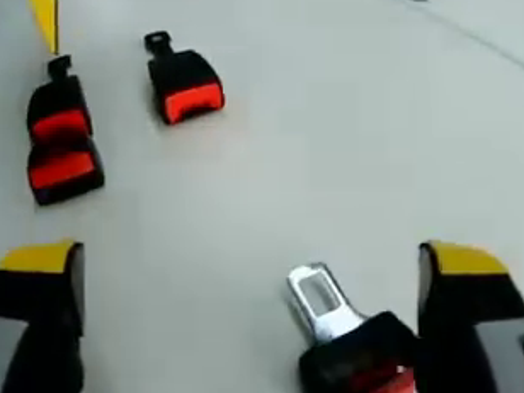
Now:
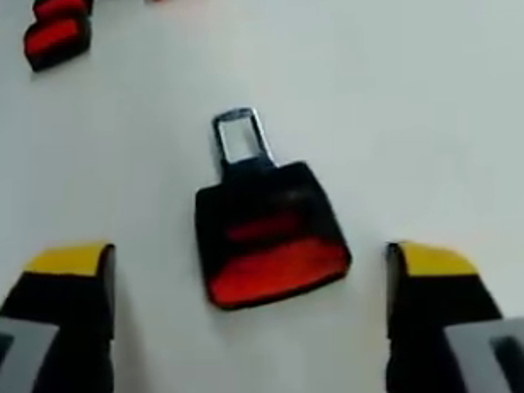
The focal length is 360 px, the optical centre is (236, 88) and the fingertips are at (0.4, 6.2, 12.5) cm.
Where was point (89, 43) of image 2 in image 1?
[103, 176]
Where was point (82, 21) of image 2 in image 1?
[90, 148]
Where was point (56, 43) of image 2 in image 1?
[70, 179]
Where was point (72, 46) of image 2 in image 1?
[87, 182]
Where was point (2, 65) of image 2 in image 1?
out of view
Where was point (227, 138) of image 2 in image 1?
[305, 294]
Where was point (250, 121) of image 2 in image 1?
[325, 275]
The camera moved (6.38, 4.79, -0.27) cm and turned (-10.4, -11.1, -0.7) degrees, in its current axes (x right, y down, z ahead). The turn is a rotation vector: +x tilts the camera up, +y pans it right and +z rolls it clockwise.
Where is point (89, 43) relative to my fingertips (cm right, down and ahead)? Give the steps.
Match in image 1: (103, 176)
Lens distortion: significant, but it mostly cancels in the depth
Corrected for the turn = (103, 176) rotated by (10.4, 11.1, 0.7) degrees = (180, 105)
Parallax in x = 180 - 89 = 91 px
Pixels from centre = 180 - 236 = -56 px
Depth = (focal length * move right - pixels from centre * move ahead) / parallax = (360 * 6.38 - (-56) * (-0.27)) / 91 = (2296.8 - 15.12) / 91 = 2281.68 / 91 = 25.1 cm
Right of the camera ≈ -10.9 cm
Down from the camera ≈ -3.4 cm
From the fingertips = (right, down, depth) - fingertips = (-10.9, -3.4, 25.1) - (0.4, 6.2, 12.5) = (-11.3, -9.6, 12.6) cm
Is that point where the fingertips would close? no
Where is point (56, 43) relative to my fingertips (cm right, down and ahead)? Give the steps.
Match in image 1: (70, 179)
Lens distortion: significant, but it mostly cancels in the depth
Corrected for the turn = (70, 179) rotated by (10.4, 11.1, 0.7) degrees = (151, 107)
Parallax in x = 151 - 56 = 95 px
Pixels from centre = 151 - 236 = -85 px
Depth = (focal length * move right - pixels from centre * move ahead) / parallax = (360 * 6.38 - (-85) * (-0.27)) / 95 = (2296.8 - 22.95) / 95 = 2273.85 / 95 = 23.9 cm
Right of the camera ≈ -13.1 cm
Down from the camera ≈ -3.3 cm
From the fingertips = (right, down, depth) - fingertips = (-13.1, -3.3, 23.9) - (0.4, 6.2, 12.5) = (-13.5, -9.5, 11.4) cm
Is that point where the fingertips would close? no
